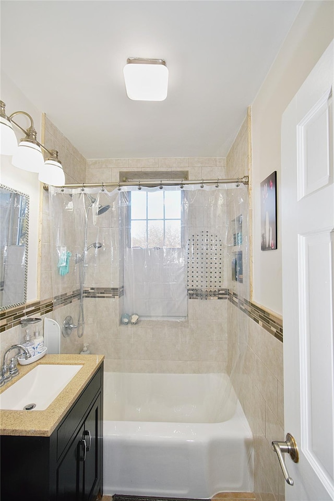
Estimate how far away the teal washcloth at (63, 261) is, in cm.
186.0
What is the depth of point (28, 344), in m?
1.459
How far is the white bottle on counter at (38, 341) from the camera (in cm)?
151.0
